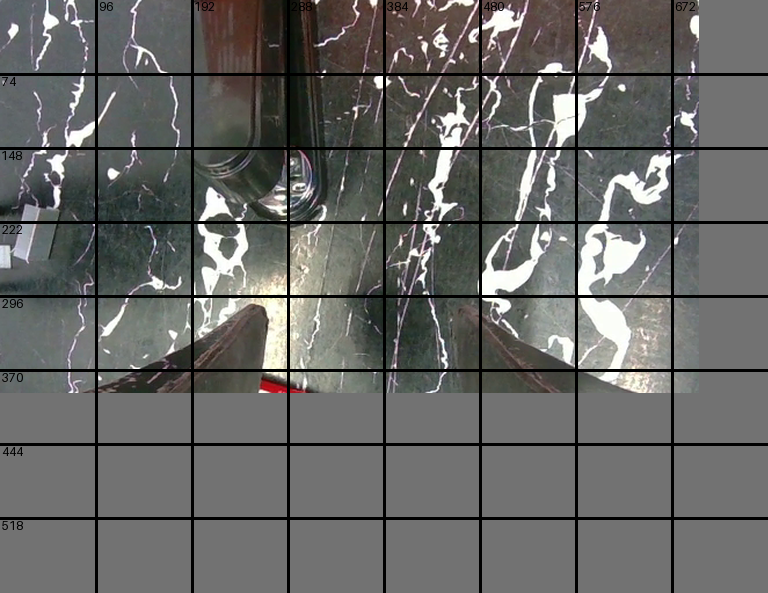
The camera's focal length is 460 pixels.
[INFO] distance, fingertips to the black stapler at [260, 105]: 0.074 metres
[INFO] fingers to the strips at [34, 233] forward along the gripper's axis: 0.067 metres
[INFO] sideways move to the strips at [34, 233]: Left by 0.155 metres
